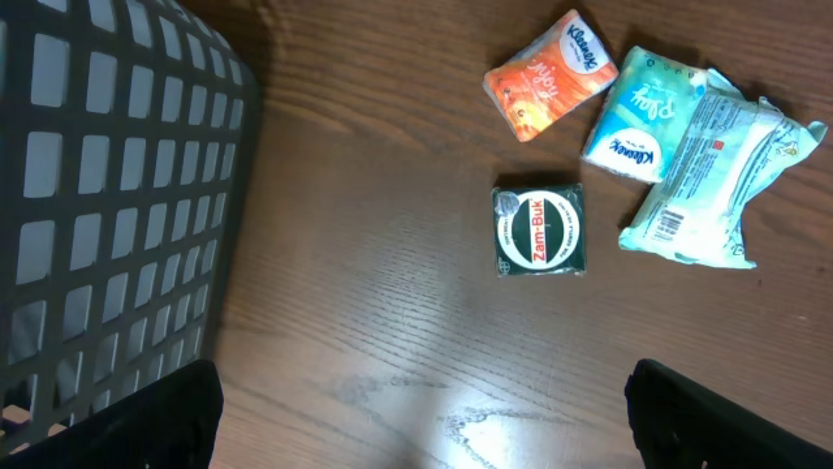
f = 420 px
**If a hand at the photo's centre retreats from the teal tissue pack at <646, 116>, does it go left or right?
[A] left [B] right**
[A] left

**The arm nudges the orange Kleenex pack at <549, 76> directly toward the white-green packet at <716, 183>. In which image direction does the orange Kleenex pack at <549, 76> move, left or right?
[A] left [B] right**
[B] right

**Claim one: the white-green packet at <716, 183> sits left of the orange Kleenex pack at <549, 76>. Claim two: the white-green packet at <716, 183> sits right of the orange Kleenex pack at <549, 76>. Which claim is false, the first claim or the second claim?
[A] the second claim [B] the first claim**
[B] the first claim

